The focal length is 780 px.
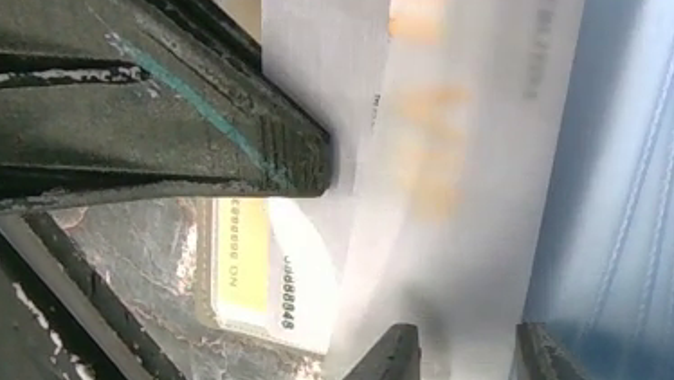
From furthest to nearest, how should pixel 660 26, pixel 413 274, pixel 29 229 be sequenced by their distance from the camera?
pixel 29 229
pixel 413 274
pixel 660 26

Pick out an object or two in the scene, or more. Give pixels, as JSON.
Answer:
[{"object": "blurred clear sleeve", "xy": [464, 157]}]

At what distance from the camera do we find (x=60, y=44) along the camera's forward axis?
0.141 meters

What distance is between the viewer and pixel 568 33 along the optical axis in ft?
0.426

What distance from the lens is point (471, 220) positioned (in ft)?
0.464

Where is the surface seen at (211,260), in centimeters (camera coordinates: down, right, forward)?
(1.9, -3.2, 21.3)

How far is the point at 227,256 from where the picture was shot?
0.205 metres

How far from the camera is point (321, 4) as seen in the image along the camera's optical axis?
5.44 inches

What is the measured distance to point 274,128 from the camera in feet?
0.474

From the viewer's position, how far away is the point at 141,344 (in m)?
0.265

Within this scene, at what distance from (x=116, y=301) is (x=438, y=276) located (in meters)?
0.154

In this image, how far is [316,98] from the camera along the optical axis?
0.146 metres

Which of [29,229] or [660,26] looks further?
[29,229]

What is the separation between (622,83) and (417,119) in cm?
3.6

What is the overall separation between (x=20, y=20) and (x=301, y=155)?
0.163 feet

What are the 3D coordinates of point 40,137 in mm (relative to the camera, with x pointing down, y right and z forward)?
(-9, -52, 151)

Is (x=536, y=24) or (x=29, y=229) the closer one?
(x=536, y=24)

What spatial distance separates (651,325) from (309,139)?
0.231ft
